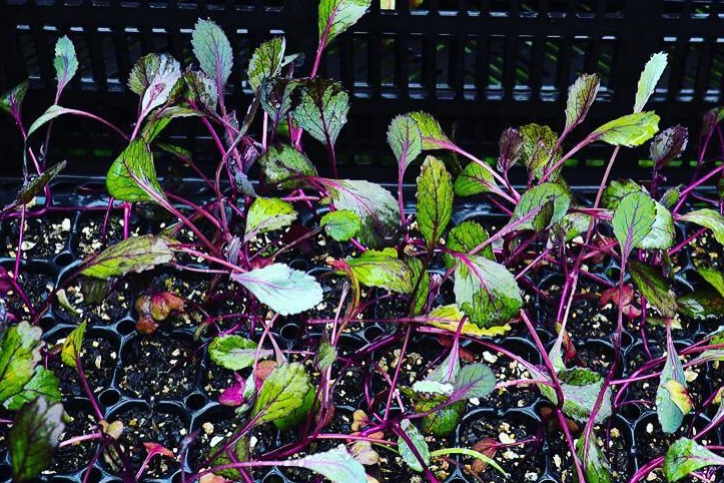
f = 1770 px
Question: please estimate depth for the green seedling leaf @ (x=672, y=391)
Use a full sentence.
Answer: The photo places the green seedling leaf @ (x=672, y=391) at a depth of 25.6 inches.

